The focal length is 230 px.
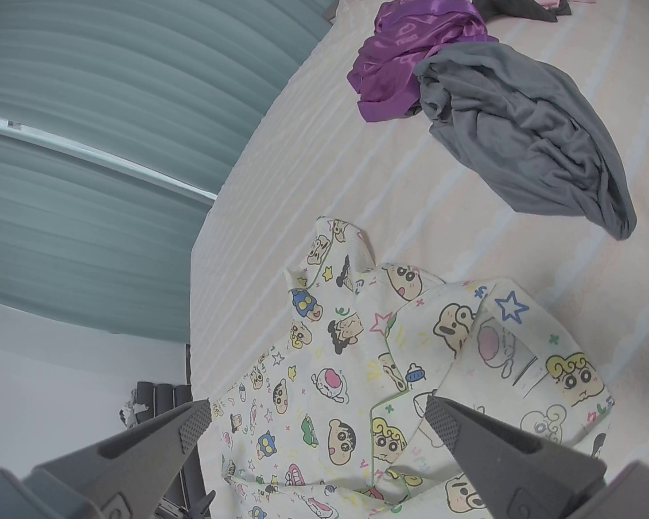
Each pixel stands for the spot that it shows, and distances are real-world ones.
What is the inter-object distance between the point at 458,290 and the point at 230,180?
1135 millimetres

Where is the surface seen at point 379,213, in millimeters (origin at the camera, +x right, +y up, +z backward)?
(74, 62, -303)

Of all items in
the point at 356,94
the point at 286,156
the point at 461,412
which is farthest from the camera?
the point at 286,156

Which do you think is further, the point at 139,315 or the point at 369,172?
the point at 139,315

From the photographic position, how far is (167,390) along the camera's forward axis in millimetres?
1563

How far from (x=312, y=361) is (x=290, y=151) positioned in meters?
0.535

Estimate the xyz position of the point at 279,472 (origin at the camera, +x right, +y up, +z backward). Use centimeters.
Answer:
(-6.5, -32.2, -25.5)

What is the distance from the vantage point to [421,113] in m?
0.303

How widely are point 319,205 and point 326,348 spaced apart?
24.7 centimetres

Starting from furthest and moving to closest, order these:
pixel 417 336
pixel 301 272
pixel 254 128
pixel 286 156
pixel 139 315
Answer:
pixel 139 315
pixel 254 128
pixel 286 156
pixel 301 272
pixel 417 336

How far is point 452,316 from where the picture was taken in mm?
174

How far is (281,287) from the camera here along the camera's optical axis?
1.362 ft

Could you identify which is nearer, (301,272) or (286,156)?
(301,272)

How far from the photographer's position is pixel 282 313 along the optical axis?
15.12 inches

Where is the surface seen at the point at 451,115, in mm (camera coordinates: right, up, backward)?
(151, 175, -236)

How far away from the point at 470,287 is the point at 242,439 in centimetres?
47.0

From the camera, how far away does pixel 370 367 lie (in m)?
0.230

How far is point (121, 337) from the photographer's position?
1670 mm

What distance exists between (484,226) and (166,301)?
228.2 cm

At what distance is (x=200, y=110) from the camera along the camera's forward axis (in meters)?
1.123

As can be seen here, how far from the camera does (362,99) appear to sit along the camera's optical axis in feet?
1.158

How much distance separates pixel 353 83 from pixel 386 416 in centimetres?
54.4
